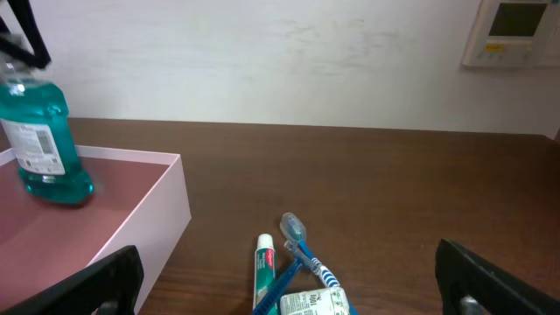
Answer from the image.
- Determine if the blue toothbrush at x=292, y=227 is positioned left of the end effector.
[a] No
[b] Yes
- [a] No
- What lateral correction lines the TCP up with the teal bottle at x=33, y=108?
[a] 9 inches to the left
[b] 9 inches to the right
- [a] 9 inches to the left
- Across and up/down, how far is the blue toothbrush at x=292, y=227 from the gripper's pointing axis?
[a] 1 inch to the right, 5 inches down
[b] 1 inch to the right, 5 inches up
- [a] 1 inch to the right, 5 inches down
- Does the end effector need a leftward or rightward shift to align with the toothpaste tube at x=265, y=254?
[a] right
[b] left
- [b] left
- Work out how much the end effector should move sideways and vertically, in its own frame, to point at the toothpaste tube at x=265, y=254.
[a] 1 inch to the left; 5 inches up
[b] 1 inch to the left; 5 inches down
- [b] 1 inch to the left; 5 inches down
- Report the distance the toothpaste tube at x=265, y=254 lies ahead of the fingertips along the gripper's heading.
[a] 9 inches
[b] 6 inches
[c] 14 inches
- [b] 6 inches
